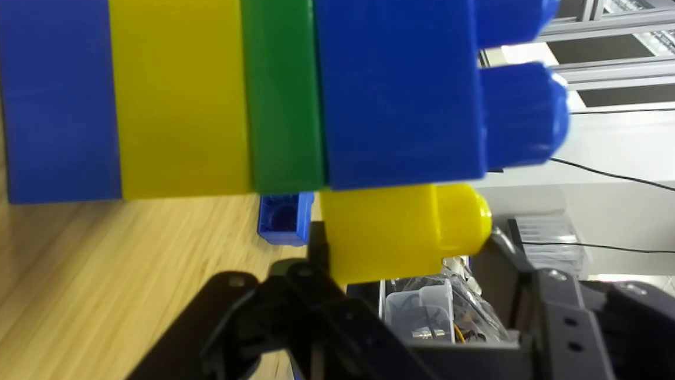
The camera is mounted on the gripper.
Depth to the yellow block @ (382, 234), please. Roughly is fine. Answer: 14 cm.
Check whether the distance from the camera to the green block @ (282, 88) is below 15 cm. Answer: Yes.
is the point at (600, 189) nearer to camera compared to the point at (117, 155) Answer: No.
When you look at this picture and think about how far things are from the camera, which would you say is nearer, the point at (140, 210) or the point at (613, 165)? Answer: The point at (140, 210).
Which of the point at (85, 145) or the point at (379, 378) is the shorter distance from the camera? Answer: The point at (379, 378).
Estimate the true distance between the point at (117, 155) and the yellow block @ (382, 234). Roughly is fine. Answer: 8 cm.
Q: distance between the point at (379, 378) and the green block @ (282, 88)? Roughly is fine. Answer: 8 cm.
